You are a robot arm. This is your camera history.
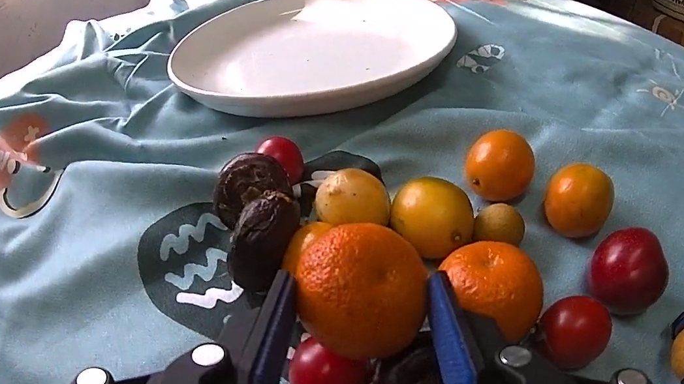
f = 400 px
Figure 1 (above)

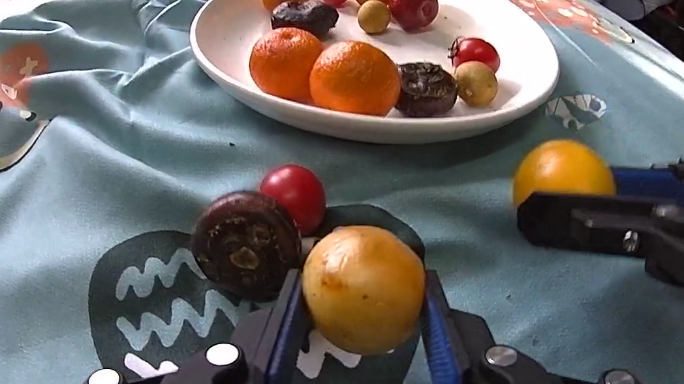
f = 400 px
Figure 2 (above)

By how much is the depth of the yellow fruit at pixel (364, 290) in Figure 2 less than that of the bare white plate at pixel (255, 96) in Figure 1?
14.6cm
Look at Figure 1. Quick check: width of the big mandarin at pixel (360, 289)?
About 3.9cm
